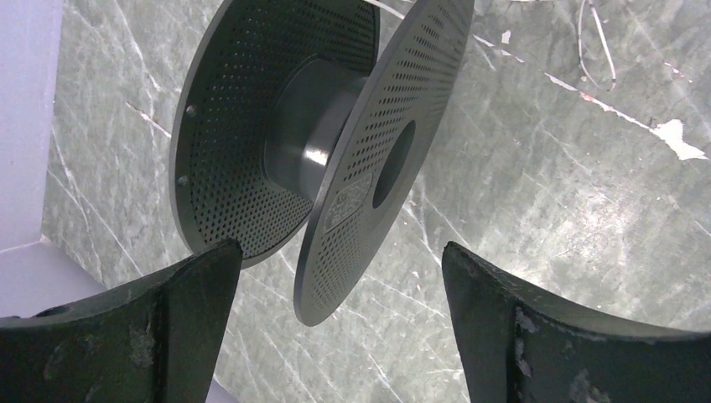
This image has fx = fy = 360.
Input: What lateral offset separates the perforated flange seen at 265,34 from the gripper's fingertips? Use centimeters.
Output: From here, 3.3 centimeters left.
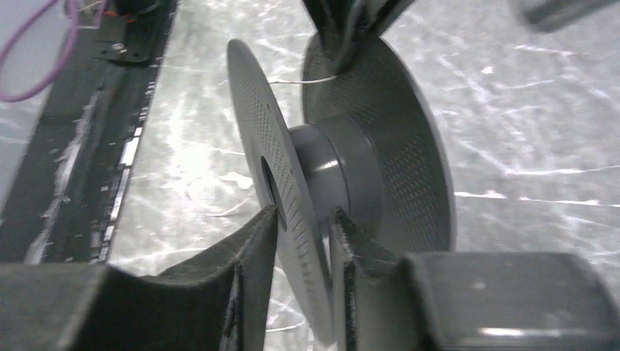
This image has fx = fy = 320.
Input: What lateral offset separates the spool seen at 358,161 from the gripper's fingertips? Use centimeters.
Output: From here, 3.2 centimeters right.
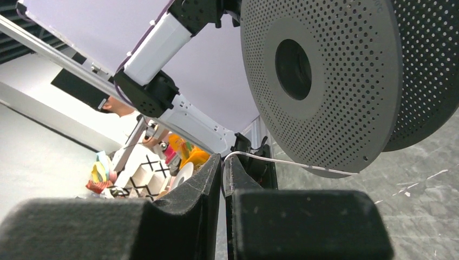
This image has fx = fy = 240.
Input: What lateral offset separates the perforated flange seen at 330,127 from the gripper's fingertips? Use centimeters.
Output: From here, 8.6 centimeters right.
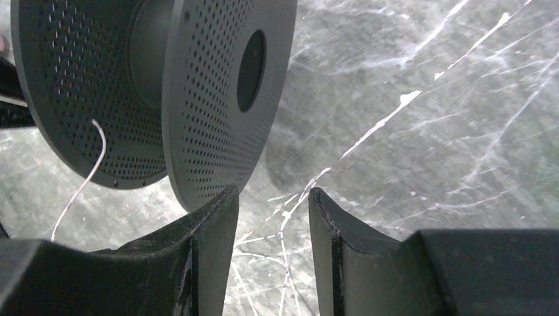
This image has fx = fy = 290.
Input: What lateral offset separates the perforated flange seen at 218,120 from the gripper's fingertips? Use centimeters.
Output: From here, 2.8 centimeters left.
